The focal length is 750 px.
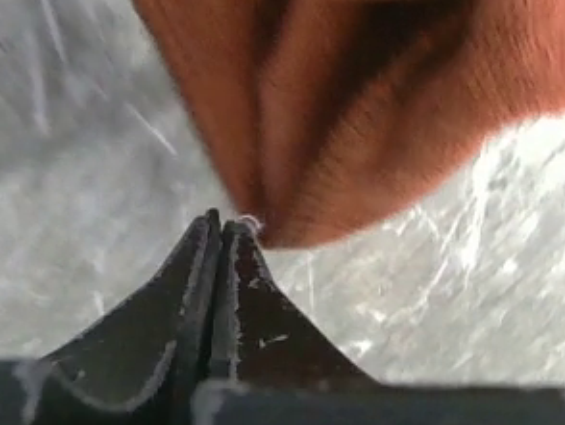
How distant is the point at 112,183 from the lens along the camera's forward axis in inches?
7.13

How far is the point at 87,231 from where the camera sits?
0.603ft

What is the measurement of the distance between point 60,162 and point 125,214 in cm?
2.3

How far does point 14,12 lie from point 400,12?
8.3 centimetres

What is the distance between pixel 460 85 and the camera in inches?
6.06

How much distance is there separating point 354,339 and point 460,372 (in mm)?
65

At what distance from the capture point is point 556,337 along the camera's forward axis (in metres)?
0.323

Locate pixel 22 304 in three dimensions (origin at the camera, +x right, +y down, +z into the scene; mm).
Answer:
(-64, 23, 185)

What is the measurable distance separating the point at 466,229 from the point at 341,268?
0.050 m

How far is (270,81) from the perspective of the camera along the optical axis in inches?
6.68

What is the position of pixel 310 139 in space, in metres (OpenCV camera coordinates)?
(0.006, -0.017, 0.171)

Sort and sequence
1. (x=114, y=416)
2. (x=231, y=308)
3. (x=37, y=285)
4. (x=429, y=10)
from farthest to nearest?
1. (x=37, y=285)
2. (x=429, y=10)
3. (x=231, y=308)
4. (x=114, y=416)

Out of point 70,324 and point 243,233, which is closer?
point 243,233

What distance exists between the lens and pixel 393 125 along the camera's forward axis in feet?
0.539

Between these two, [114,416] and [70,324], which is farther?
[70,324]

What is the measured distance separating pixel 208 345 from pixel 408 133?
0.090 m

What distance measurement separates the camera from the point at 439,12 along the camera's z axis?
0.159 meters

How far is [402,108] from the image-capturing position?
16.2 cm

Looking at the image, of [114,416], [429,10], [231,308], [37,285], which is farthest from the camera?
[37,285]

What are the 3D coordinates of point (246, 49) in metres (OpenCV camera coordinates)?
(-0.008, -0.038, 0.171)

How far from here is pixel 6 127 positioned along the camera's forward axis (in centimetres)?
16.1

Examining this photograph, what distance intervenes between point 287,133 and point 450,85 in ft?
0.127

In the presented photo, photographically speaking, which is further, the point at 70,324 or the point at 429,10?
the point at 70,324
